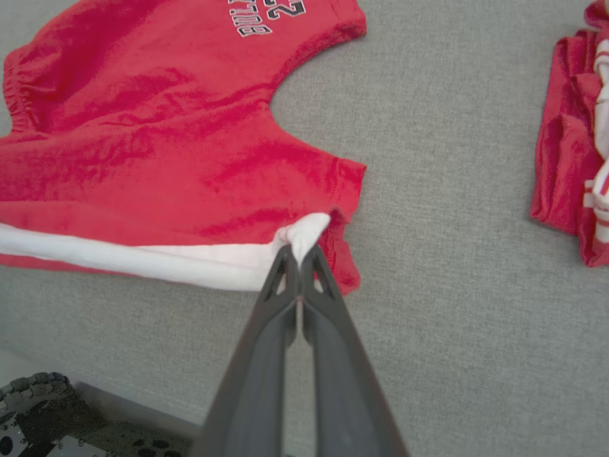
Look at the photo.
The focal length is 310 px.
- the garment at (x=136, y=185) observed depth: 22 cm
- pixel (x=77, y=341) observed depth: 23 cm
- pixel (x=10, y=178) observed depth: 20 cm
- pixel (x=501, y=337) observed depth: 19 cm
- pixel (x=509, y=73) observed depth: 23 cm
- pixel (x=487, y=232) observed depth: 20 cm
